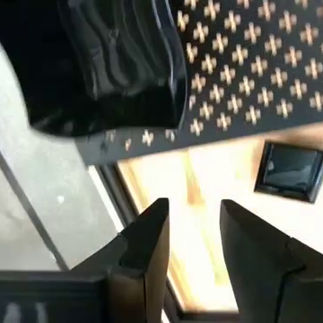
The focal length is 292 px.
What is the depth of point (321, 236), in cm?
33.1
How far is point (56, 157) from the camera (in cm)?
146.4
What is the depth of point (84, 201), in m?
1.531
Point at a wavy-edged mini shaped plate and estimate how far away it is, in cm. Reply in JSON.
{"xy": [110, 63], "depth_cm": 16.8}
